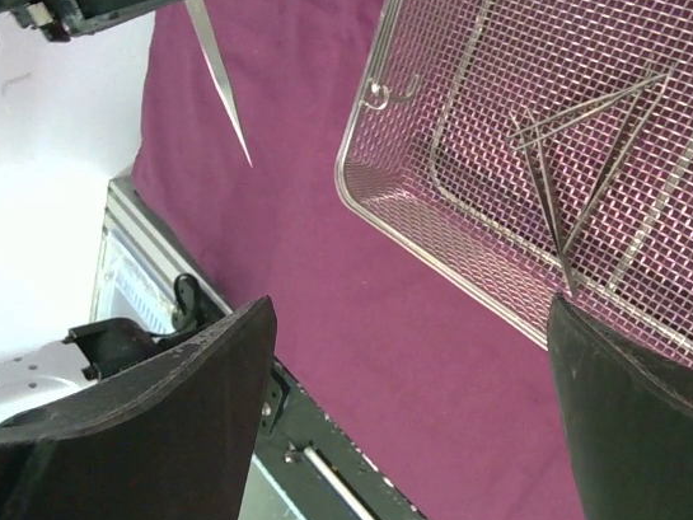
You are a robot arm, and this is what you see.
Q1. From the camera, how far is the point at [329, 112]? I need it in centimetres. Leave out the unit.
A1. 45.7

Q2. Can you tell how far the point at [104, 134] is from the camera? I need it in centimetres. Leave out the unit.
A2. 73.3

Q3. When you look at this photo, can you tell me which of the two, the point at [557, 85] or the point at [450, 229], is positioned farther away from the camera that took it?
A3. point at [450, 229]

Q4. How much is the distance from the point at [624, 507] to the point at [329, 112]? I need it in centimetres. Leave out the unit.
A4. 40.7

Q5. Who's closer to the camera, the point at [427, 79] or the point at [624, 507]?
A5. point at [624, 507]

Q6. Taking depth into account, what's the distance between the point at [557, 85] and the point at [647, 397]? I need it in centimetres. Leave out the unit.
A6. 28.0

